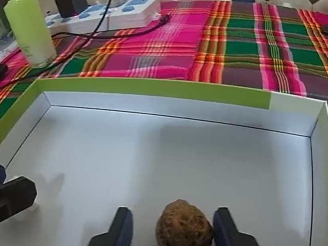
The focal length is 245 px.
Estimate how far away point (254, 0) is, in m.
0.35
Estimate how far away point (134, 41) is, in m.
0.28
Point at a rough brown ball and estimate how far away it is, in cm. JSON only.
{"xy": [185, 230], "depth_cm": 10.7}
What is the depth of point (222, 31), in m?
0.28
